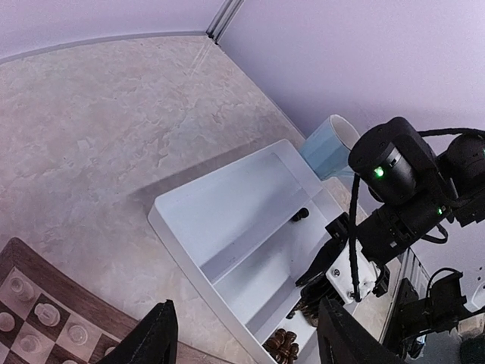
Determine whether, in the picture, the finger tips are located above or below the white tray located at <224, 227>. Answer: below
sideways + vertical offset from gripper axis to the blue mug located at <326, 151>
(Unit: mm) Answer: 130 millimeters to the right, then 47 millimeters down
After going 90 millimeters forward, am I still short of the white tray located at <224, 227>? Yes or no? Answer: yes
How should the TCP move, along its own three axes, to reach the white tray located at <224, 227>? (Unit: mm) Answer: 23 millimeters to the left, then 106 millimeters down, then 207 millimeters forward
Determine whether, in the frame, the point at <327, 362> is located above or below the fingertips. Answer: below
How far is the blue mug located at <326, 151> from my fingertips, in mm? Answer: about 350 millimeters
